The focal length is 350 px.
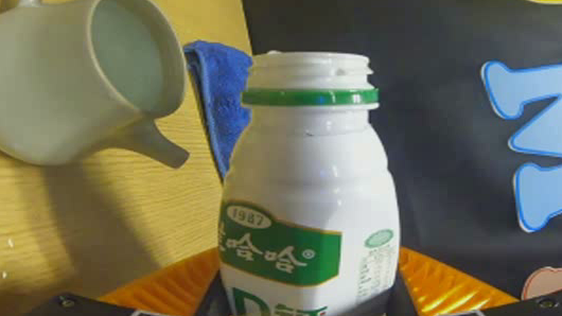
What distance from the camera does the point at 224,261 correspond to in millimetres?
107

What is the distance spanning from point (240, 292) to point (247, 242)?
25 millimetres

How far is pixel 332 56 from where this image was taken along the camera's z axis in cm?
8.9

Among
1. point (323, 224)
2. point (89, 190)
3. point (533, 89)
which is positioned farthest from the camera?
point (533, 89)

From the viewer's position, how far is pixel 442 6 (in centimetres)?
53.1

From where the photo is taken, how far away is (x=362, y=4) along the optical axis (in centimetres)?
58.0

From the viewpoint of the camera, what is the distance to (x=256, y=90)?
0.093 m

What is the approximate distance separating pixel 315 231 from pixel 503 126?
54.4 cm

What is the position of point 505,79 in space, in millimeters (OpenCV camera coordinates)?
(381, -150, 491)

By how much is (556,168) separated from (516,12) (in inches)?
12.89

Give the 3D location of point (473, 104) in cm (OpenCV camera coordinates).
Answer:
(31.8, -9.9, 50.9)

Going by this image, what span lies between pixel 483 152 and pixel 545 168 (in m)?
0.125

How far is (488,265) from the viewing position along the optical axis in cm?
49.0

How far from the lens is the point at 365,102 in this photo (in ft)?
0.301

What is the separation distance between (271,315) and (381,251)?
1.62 inches

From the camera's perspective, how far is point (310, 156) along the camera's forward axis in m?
0.089

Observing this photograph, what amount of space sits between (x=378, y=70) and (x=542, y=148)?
32.8 cm

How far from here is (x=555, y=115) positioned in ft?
1.506

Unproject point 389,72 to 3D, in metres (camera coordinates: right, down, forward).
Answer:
(0.185, -0.164, 0.558)

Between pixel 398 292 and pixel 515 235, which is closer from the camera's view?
pixel 398 292

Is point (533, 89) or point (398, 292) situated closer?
point (398, 292)

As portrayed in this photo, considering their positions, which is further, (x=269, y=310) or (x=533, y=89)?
(x=533, y=89)

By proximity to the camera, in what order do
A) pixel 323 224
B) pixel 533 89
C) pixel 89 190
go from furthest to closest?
pixel 533 89 → pixel 89 190 → pixel 323 224
